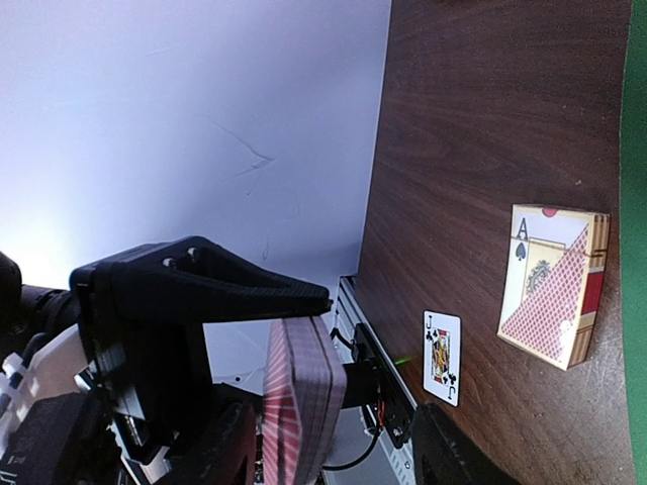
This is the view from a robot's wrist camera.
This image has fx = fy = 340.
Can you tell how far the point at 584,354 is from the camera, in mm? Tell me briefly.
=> Estimated at 157 millimetres.
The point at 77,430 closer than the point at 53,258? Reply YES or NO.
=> YES
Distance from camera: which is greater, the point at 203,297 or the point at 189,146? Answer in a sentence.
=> The point at 189,146 sits farther back.
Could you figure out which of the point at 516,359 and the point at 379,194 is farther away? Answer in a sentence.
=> The point at 379,194 is more distant.
